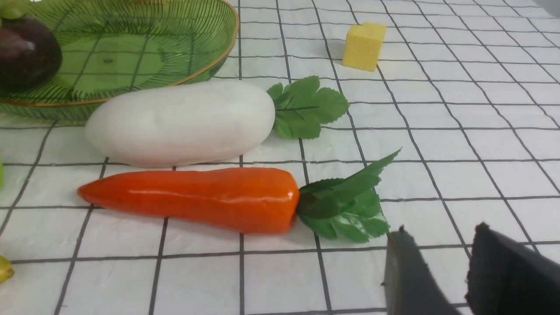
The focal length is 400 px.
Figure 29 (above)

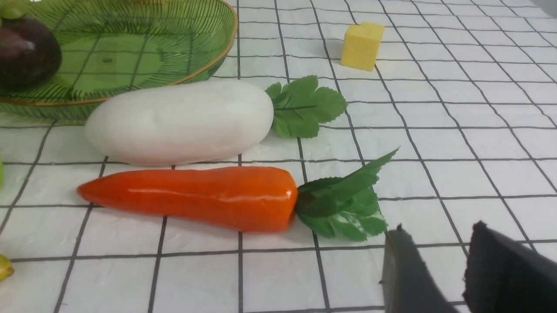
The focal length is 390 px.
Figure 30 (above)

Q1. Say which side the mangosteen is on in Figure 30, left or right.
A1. left

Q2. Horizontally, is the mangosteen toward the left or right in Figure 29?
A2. left

